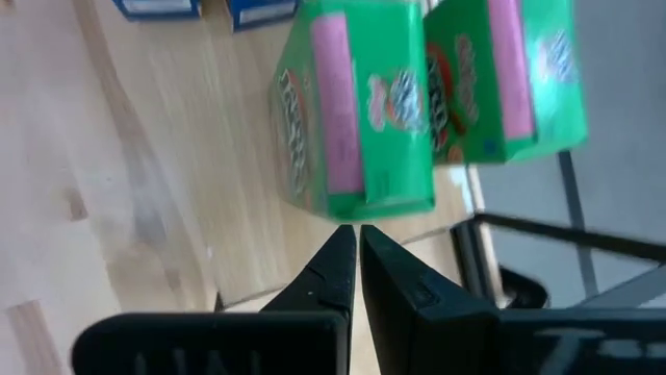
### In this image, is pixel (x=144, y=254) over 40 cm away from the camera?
No

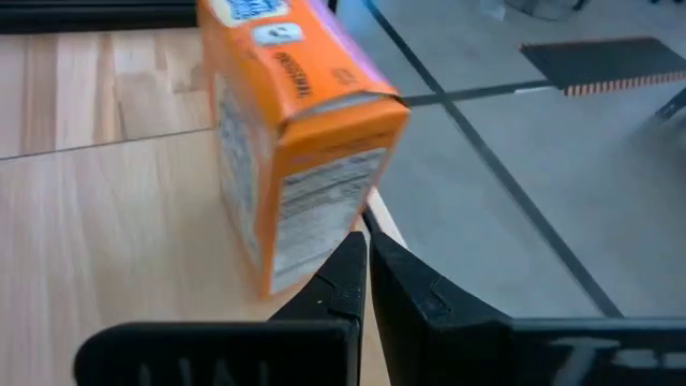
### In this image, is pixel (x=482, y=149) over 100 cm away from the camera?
Yes

